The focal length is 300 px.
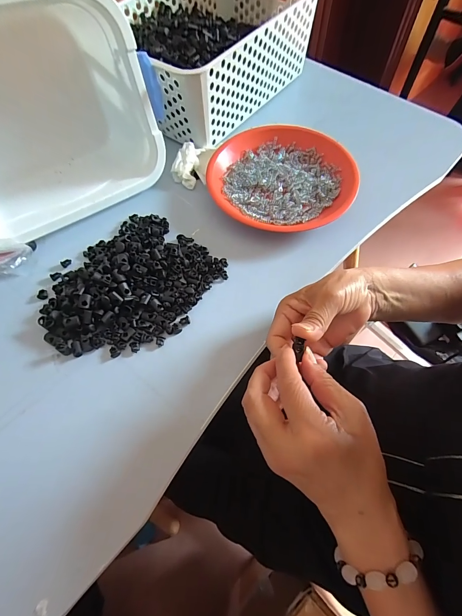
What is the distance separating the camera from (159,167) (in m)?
0.419

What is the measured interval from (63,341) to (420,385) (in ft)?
1.310

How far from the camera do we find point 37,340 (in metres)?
0.320

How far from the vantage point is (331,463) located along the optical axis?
183 mm

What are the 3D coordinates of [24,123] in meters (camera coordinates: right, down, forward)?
(-0.264, -0.236, 0.419)

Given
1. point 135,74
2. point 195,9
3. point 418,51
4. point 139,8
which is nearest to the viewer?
point 135,74

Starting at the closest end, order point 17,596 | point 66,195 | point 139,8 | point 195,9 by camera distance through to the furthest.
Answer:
point 17,596 < point 66,195 < point 139,8 < point 195,9

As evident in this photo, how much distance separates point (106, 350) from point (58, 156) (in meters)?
0.311

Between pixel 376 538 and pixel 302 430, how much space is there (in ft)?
0.324

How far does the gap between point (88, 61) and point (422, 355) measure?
2.603 ft

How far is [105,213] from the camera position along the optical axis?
40.9cm

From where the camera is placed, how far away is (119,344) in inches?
12.49

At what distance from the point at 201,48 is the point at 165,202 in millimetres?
211

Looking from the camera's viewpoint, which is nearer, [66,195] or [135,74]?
[135,74]

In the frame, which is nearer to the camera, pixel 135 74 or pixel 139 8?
pixel 135 74

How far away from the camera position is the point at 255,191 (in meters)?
0.418

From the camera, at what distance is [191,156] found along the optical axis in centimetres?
43.9

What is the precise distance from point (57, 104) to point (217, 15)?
33.4 centimetres

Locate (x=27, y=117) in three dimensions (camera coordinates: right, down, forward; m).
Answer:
(-0.259, -0.243, 0.419)

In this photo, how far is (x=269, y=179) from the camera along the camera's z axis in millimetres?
423

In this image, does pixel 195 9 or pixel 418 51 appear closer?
pixel 195 9

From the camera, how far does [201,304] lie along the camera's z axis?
1.124 ft

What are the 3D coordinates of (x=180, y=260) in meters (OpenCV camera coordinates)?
(-0.059, -0.055, 0.365)
